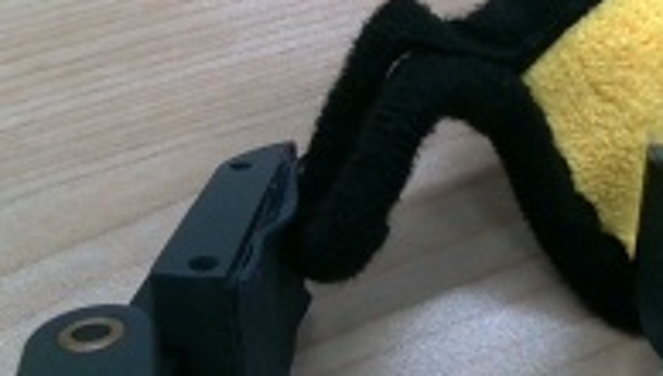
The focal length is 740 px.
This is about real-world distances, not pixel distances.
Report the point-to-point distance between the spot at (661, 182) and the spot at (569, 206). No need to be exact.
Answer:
Estimated: 1 cm.
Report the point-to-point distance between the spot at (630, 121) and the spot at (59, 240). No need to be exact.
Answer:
Estimated: 8 cm.
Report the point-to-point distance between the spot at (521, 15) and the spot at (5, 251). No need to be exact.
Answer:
Estimated: 8 cm.
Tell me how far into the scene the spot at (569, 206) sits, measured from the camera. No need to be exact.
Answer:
9 cm from the camera.
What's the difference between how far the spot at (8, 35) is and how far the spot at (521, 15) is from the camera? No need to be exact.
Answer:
Looks like 4 cm.
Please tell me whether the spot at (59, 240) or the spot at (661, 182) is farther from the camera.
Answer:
Farther: the spot at (59, 240)
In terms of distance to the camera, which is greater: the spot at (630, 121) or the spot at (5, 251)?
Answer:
The spot at (5, 251), by depth.
